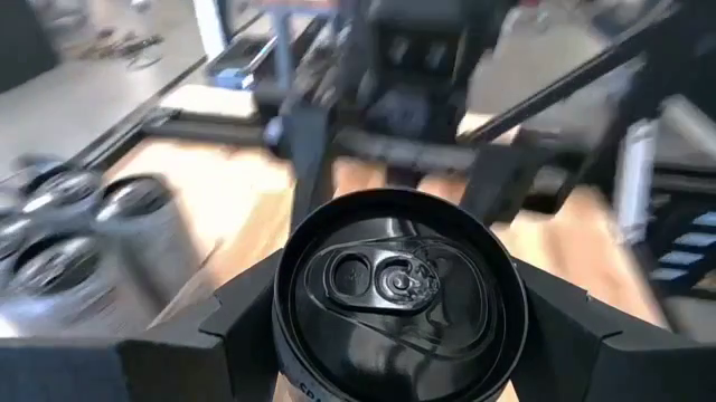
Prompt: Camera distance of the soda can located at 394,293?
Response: From the lens, the soda can located at 394,293 is about 0.078 m away.

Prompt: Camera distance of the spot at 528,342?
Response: From the lens, the spot at 528,342 is about 0.079 m away.

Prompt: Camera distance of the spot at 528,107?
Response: From the lens, the spot at 528,107 is about 0.526 m away.

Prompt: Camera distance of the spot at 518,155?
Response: From the lens, the spot at 518,155 is about 0.161 m away.

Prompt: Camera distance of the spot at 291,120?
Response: From the lens, the spot at 291,120 is about 0.183 m away.

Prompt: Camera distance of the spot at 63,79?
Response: From the lens, the spot at 63,79 is about 2.652 m away.

